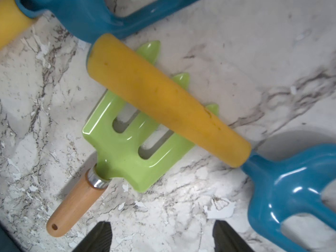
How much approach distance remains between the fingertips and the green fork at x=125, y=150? Close to 4.5 cm.
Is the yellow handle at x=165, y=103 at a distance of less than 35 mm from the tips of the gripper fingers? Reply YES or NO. NO
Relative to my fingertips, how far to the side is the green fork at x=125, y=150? 2.6 cm to the left or so.
